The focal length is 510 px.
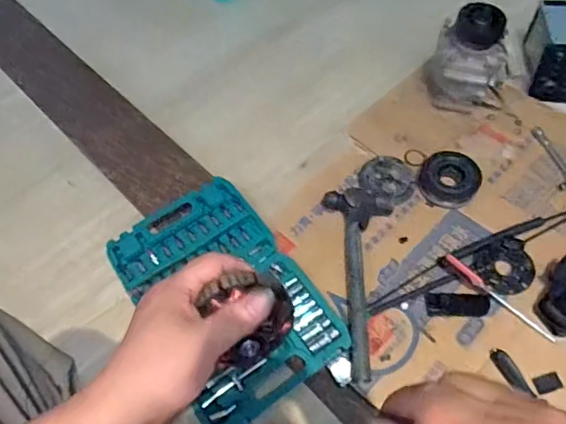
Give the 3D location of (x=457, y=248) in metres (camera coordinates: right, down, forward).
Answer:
(0.299, 0.062, 0.877)

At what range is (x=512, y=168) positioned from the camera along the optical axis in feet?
3.18

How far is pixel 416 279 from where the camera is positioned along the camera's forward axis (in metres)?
0.85

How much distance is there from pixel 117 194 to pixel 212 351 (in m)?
0.74

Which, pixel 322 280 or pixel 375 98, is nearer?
pixel 322 280

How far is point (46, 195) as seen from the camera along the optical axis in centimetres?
99.9

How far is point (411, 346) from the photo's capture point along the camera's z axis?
2.572ft

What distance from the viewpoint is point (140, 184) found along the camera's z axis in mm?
1002

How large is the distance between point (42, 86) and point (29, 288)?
23.49 inches

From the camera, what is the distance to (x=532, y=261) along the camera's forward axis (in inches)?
33.20

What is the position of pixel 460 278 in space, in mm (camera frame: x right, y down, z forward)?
(288, 108, 831)

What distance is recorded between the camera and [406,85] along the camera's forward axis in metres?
1.11

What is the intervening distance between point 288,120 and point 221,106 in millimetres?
176

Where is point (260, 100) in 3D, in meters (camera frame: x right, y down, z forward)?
(-0.051, -0.254, 1.158)

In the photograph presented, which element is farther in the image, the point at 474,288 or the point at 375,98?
the point at 375,98

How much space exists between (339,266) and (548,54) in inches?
23.56

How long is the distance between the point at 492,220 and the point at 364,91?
383 millimetres

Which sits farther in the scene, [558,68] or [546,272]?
[558,68]

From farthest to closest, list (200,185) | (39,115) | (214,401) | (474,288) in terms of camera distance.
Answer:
1. (39,115)
2. (200,185)
3. (474,288)
4. (214,401)

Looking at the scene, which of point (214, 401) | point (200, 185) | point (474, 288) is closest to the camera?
point (214, 401)

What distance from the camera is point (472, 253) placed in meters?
0.86

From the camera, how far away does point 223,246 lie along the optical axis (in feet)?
2.90

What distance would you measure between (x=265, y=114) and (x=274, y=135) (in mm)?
81
